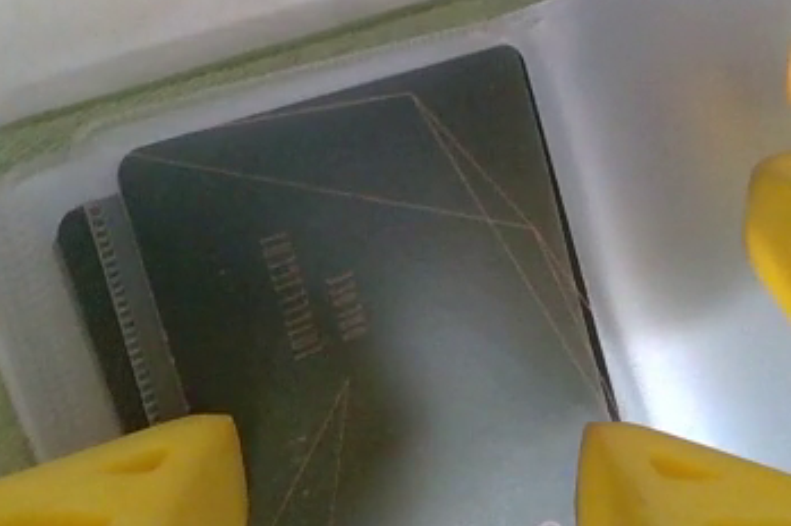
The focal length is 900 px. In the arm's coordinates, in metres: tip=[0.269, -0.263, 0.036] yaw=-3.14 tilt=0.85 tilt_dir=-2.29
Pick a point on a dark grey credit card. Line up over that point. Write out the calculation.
Dark grey credit card: at (347, 268)
Spot straight below the gripper: (301, 434)
Gap right in the image: about 0.006 m
Gap up in the image: about 0.021 m
Image right, in the arm's axes = (cos(yaw), sin(yaw)) = (cos(-3.14), sin(-3.14)) = (-1.000, -0.002)
Image up, in the arm's axes = (-sin(yaw), cos(yaw)) = (0.002, -1.000)
Move = gap right * image right + gap up * image up = 0.006 * (-1.000, -0.002) + 0.021 * (0.002, -1.000) = (-0.006, -0.021) m
Goal = tip + move = (0.269, -0.263) + (-0.006, -0.021) = (0.263, -0.284) m
Length of the move = sqrt((-0.006)^2 + (-0.021)^2) = 0.022 m
Lined up before moving (within 0.02 m)? 0.022 >= 0.02, so no
